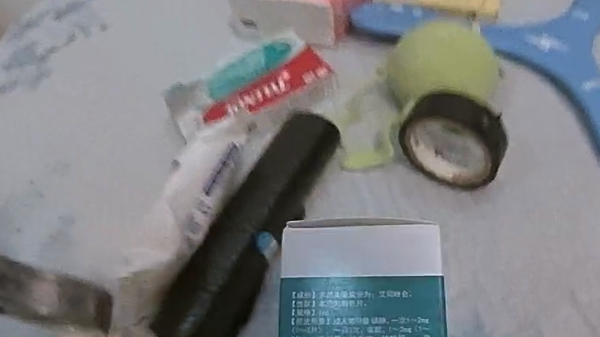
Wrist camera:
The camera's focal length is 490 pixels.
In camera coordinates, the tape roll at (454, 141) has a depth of 25.1 cm.
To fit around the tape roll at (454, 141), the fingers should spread 5.2 cm.
